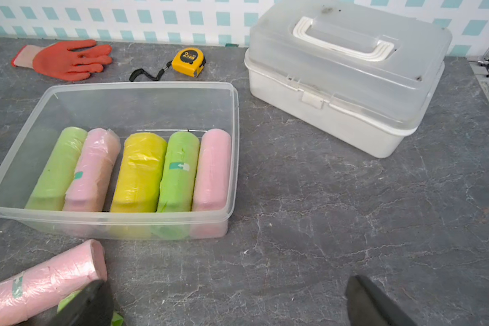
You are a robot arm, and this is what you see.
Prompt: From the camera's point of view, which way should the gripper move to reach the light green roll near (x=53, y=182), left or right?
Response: left

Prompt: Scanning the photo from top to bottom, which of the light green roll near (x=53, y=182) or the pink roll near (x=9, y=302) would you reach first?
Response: the light green roll

